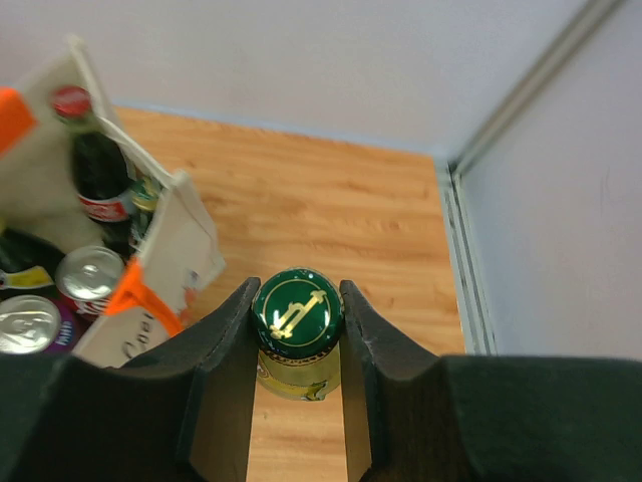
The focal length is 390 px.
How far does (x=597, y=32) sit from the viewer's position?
0.457 m

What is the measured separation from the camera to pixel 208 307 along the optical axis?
0.477m

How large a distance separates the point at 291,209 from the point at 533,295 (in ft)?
1.161

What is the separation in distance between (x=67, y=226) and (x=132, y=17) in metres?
0.265

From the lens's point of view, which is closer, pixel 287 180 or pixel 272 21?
pixel 272 21

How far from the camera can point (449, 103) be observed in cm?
59.6

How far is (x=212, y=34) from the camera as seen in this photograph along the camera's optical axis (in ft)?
1.617

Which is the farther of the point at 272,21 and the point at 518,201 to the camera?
the point at 518,201

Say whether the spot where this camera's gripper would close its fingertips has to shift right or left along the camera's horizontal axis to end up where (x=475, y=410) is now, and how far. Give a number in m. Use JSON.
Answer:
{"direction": "right", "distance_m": 0.019}

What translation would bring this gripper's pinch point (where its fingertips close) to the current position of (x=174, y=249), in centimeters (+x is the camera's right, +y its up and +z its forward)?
(-10.4, 1.1, 14.8)

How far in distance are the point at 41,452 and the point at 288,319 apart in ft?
0.242

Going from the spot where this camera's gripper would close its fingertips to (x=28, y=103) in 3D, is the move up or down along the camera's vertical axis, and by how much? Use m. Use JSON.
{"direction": "up", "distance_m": 0.112}

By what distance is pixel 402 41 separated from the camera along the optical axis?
0.503 m

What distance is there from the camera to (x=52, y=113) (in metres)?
0.281

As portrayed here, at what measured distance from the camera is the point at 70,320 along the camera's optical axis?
0.343 metres

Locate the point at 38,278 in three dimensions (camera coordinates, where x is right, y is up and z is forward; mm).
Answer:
(-252, -36, 348)

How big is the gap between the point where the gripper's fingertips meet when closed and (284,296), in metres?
0.037

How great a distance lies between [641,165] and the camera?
0.395 metres

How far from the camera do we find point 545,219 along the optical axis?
51.5cm

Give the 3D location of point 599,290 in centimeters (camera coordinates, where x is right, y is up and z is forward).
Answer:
(31.3, -5.8, 42.9)

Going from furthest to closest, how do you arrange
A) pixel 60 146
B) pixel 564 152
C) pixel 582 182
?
pixel 564 152
pixel 582 182
pixel 60 146

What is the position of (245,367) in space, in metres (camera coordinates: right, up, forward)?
(-0.013, -0.023, 0.069)

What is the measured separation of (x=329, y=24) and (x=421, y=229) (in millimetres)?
317

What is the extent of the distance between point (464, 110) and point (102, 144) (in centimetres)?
51.5

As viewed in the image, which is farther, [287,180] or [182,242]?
[287,180]

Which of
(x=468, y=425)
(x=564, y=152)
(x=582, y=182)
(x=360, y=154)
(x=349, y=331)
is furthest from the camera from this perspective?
(x=360, y=154)

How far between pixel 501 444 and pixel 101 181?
0.381 meters
